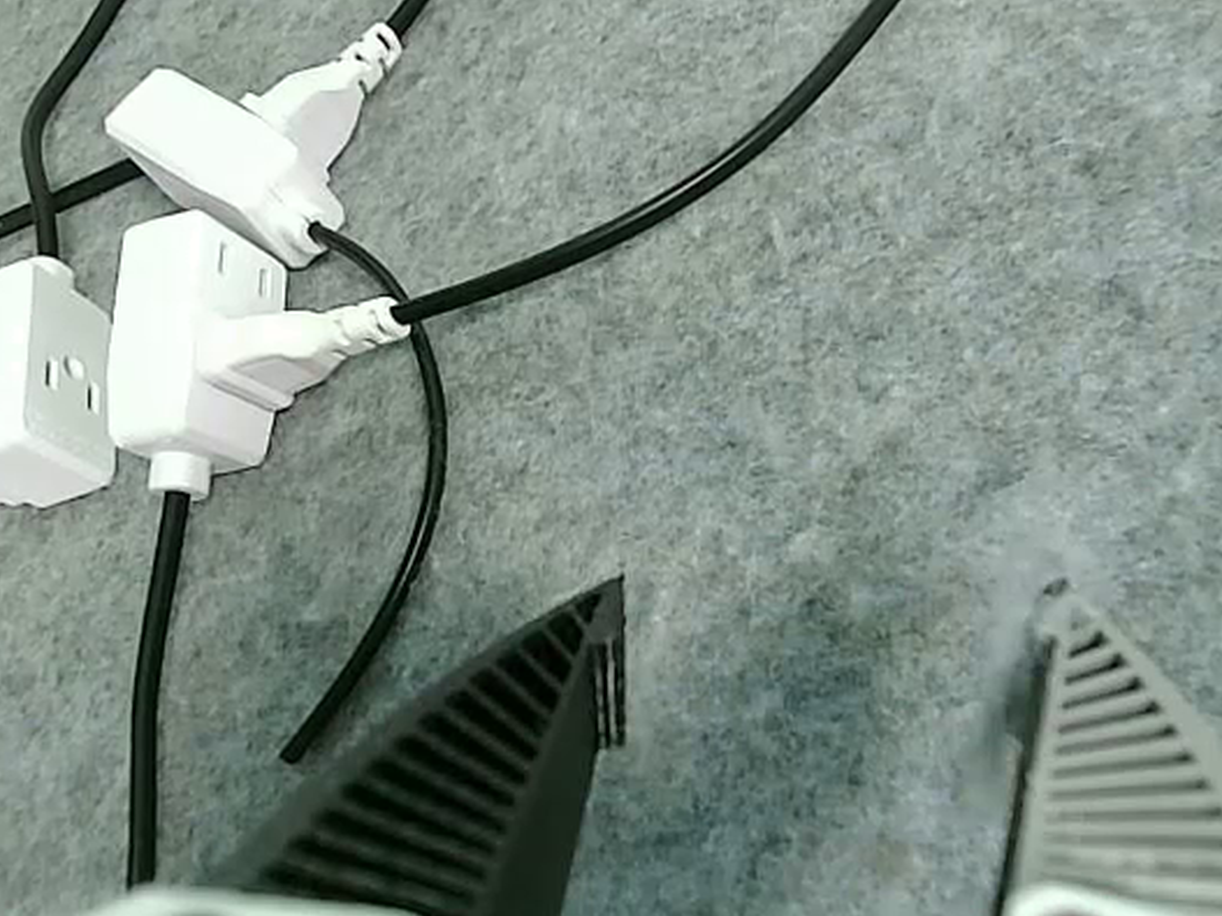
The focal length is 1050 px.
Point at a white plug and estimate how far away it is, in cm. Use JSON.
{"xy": [19, 437], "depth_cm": 20.9}
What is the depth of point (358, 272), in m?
0.228
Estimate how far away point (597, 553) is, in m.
0.181
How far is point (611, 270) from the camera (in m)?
0.204
